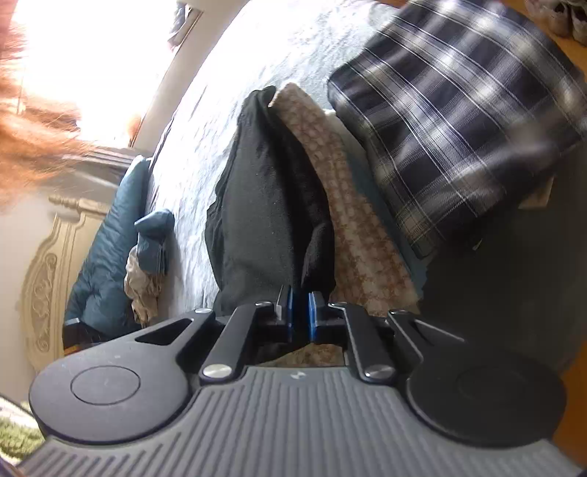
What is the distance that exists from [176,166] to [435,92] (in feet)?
3.772

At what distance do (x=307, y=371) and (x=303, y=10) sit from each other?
0.882m

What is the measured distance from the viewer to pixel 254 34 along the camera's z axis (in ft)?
2.725

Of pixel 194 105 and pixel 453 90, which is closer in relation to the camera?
pixel 453 90

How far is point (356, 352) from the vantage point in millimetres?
68

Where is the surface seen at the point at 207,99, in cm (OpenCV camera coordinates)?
(-39.0, -58.1, 99.8)

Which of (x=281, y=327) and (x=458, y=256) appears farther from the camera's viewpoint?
(x=458, y=256)

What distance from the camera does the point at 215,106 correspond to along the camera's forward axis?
88.5cm

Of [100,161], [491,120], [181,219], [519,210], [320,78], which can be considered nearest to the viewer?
[491,120]

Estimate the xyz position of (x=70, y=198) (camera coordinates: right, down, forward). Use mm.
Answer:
(-1729, -298, 1498)

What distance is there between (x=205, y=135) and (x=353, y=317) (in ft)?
3.125

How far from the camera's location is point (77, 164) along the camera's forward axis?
159.8cm

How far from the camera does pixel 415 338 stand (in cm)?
7.2

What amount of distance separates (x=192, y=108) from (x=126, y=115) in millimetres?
1629

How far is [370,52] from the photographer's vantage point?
22.4 cm

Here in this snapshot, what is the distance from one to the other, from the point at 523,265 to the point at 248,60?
0.938 m

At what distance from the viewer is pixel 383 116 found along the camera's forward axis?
0.201m

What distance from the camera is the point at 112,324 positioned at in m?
1.046

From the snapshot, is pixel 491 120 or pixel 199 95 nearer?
pixel 491 120

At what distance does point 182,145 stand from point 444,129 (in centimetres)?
119.5

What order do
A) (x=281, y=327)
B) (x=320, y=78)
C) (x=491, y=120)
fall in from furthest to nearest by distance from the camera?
(x=320, y=78) → (x=491, y=120) → (x=281, y=327)

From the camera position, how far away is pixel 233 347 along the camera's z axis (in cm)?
7.0

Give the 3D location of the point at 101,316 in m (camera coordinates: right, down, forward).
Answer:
(-0.973, 0.387, 1.032)
